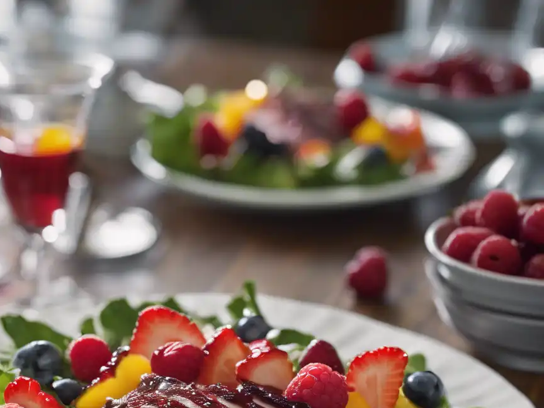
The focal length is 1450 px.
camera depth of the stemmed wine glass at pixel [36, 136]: 33.0 inches
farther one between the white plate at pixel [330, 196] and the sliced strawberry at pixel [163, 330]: the white plate
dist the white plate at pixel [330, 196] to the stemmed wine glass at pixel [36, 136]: 8.6 inches
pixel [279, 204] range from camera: 37.3 inches
